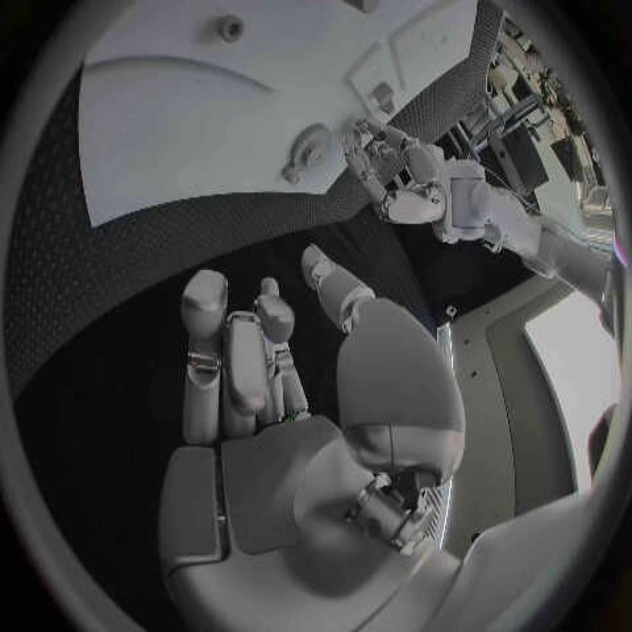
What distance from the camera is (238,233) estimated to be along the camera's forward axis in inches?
11.07

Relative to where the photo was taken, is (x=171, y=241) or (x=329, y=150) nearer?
(x=171, y=241)

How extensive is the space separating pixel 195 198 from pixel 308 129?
0.487ft

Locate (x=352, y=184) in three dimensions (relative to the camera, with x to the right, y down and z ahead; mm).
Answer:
(111, -285, 425)

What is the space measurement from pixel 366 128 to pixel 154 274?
0.341m

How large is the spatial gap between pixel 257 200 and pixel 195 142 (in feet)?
0.473

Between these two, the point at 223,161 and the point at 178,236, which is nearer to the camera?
the point at 223,161

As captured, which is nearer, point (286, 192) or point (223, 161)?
point (223, 161)

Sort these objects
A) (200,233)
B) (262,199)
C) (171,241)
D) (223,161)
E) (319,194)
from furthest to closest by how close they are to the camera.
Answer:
(319,194)
(262,199)
(200,233)
(171,241)
(223,161)

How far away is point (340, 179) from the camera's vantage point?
35.7cm

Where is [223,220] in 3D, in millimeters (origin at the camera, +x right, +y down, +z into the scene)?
(-127, -110, 223)

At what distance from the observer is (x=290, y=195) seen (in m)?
0.294

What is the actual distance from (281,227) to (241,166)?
0.714 feet

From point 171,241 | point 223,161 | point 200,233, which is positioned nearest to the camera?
point 223,161

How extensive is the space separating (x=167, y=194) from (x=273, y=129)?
0.389ft

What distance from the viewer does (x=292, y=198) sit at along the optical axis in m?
0.308

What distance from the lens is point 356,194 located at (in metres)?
0.508

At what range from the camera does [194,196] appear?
15.0 centimetres

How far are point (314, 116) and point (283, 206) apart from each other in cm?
16.5

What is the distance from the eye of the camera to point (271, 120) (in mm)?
132

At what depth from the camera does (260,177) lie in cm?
19.7

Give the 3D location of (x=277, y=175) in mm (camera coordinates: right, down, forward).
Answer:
(-48, -158, 217)

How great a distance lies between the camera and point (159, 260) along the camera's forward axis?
0.179m
